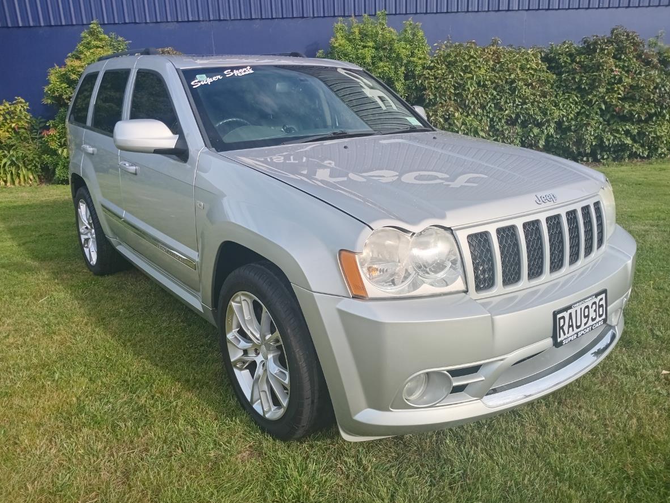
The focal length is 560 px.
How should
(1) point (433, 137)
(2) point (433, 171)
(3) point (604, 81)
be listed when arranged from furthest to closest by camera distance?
(3) point (604, 81)
(1) point (433, 137)
(2) point (433, 171)

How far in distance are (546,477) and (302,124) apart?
7.10 feet

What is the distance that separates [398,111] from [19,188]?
7776mm

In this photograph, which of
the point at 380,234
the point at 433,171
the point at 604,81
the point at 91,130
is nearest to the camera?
the point at 380,234

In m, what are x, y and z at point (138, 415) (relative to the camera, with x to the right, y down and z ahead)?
(-0.94, 0.79, 2.69)

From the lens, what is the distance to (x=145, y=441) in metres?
2.51

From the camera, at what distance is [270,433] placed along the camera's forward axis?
2.48m

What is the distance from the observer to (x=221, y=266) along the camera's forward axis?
107 inches

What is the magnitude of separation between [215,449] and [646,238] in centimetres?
450

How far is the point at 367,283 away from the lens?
197 centimetres

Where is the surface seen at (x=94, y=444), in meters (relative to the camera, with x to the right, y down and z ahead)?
(-1.06, 0.85, 2.48)

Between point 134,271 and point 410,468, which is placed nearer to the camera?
point 410,468

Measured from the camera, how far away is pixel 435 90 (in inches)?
358

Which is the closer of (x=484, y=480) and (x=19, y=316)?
(x=484, y=480)

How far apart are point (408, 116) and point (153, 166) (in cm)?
175

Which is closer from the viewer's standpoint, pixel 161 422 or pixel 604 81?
pixel 161 422

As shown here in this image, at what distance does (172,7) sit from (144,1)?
481mm

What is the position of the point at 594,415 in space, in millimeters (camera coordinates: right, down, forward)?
(1185, 746, 2561)

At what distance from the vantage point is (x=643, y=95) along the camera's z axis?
9162 millimetres

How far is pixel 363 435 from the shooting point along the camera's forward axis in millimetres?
2107

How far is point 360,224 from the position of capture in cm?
199

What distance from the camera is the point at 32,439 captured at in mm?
2521

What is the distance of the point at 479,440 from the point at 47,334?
2752 mm
